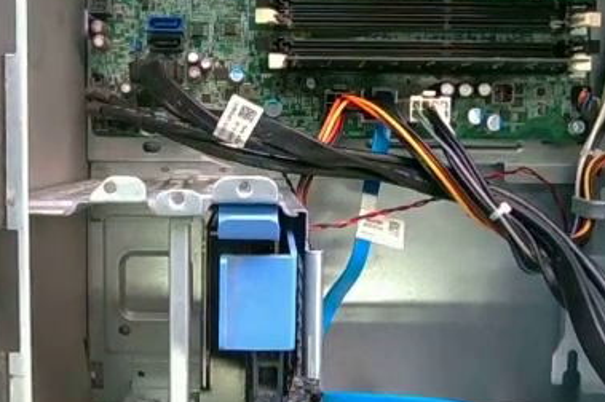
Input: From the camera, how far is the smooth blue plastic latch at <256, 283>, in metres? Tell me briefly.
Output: Along the camera's viewing axis, the smooth blue plastic latch at <256, 283> is 0.171 metres out.
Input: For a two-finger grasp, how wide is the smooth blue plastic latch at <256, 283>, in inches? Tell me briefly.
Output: Measured across, the smooth blue plastic latch at <256, 283> comes to 0.8 inches.
